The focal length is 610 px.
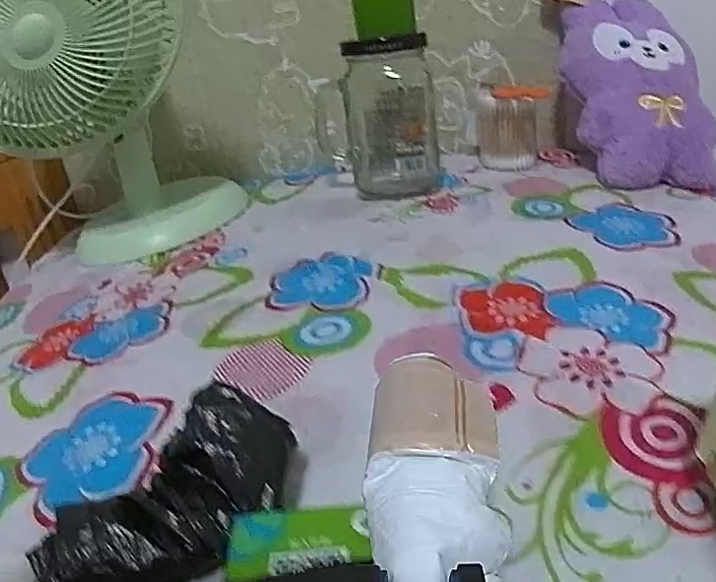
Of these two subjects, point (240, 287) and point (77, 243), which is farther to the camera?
point (77, 243)

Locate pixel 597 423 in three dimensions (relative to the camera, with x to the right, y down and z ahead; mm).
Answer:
(98, 52, 231)

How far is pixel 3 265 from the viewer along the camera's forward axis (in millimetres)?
696

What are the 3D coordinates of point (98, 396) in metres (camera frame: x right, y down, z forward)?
(-0.144, 0.052, 0.312)

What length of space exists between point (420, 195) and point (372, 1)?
0.174m

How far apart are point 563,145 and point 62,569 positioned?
1.976 ft

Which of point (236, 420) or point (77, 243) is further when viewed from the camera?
point (77, 243)

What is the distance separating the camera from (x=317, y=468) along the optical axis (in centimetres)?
23.3

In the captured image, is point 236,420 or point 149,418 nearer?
point 236,420

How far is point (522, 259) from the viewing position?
1.243ft

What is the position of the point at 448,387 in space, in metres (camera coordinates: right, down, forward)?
(0.024, 0.026, 0.161)

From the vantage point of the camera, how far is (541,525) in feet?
0.620

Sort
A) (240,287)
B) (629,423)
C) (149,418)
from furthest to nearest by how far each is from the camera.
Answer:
(240,287) → (149,418) → (629,423)

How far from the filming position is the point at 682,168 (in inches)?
18.72

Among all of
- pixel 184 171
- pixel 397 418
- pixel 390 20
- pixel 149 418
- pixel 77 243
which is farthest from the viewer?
pixel 184 171

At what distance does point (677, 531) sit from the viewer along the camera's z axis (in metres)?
0.174

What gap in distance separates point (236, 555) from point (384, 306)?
0.197 meters

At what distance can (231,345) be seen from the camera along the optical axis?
33.3 cm

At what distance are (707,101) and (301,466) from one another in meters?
0.616

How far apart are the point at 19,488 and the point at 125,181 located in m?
0.349

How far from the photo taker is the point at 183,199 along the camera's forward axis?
55.6 centimetres

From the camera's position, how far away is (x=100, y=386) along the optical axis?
0.320 m

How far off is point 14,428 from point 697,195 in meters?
0.541
